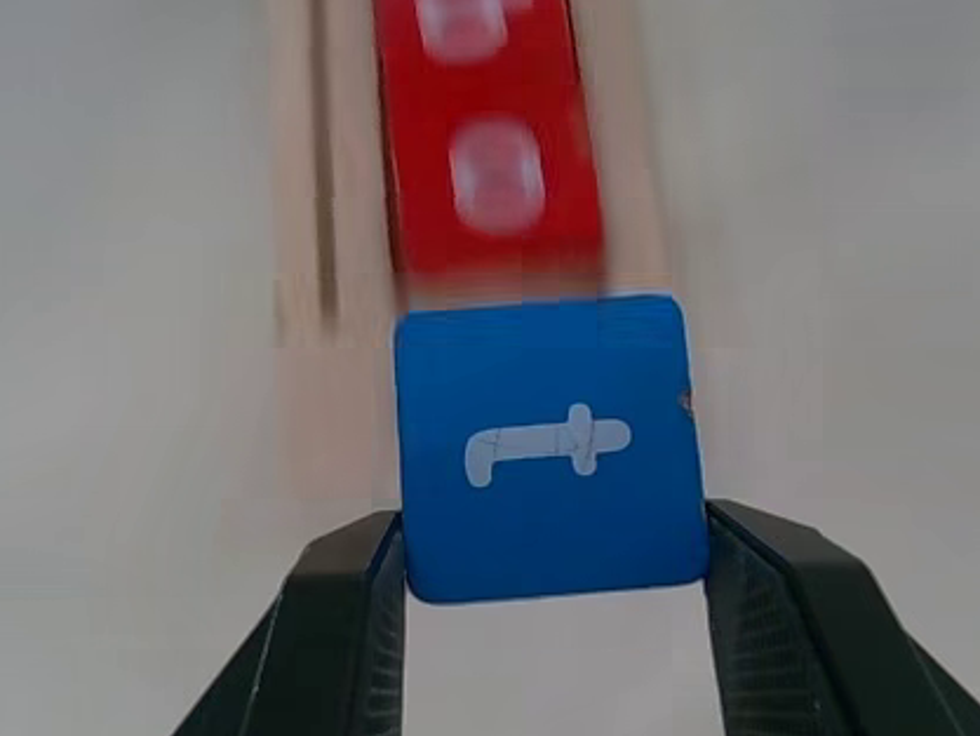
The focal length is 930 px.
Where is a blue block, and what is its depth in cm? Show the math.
Pixel: (546, 419)
Endpoints: (537, 303), (560, 594)
Apparent size = √((560 - 537)² + (594 - 303)²) = 292 px
Real size ≈ 3.1 cm
Distance = focal length × real size / apparent size = 930 × 3.1 / 292 = 9.9 cm
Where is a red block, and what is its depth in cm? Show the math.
Pixel: (487, 125)
Endpoints: (386, 118), (583, 103)
Apparent size = √((583 - 386)² + (118 - 103)²) = 198 px
Real size ≈ 3.2 cm
Distance = focal length × real size / apparent size = 930 × 3.2 / 198 = 15.0 cm
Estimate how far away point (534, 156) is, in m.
0.150
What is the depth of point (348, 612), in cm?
7.2
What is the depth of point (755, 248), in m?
0.159
